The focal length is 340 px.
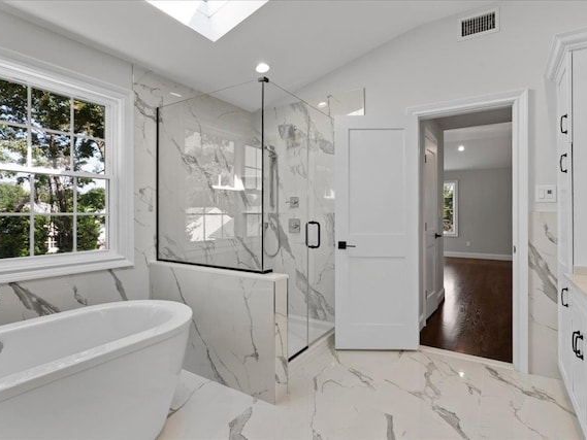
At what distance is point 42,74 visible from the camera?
7.16ft

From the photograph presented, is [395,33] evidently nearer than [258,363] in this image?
No

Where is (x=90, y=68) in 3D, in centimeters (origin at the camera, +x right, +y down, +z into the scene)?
(-141, -105, 239)

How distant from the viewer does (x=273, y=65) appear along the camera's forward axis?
3002mm

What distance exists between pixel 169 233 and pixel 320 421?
1800 millimetres

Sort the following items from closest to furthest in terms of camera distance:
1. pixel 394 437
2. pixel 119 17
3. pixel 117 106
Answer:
pixel 394 437
pixel 119 17
pixel 117 106

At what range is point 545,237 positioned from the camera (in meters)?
2.37

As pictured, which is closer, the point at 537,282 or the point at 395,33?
the point at 537,282

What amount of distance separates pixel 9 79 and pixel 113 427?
2091 mm

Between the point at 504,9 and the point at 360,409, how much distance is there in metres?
2.98

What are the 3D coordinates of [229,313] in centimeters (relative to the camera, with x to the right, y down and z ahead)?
(-43, 63, 230)

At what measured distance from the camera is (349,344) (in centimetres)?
291

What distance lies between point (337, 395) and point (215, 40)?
2.65 m

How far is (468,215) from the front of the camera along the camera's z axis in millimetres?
8630

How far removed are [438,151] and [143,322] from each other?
3782 mm

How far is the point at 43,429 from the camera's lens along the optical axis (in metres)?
1.31

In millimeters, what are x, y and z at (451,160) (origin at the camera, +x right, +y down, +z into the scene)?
(3645, -1382, 7799)

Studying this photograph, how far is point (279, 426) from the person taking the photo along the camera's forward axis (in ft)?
6.16

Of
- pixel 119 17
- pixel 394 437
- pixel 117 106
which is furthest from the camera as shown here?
pixel 117 106

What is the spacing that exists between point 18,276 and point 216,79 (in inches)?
80.6

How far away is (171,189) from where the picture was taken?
2.81m

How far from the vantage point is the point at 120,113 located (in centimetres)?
261

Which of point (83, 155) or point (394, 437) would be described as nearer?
point (394, 437)
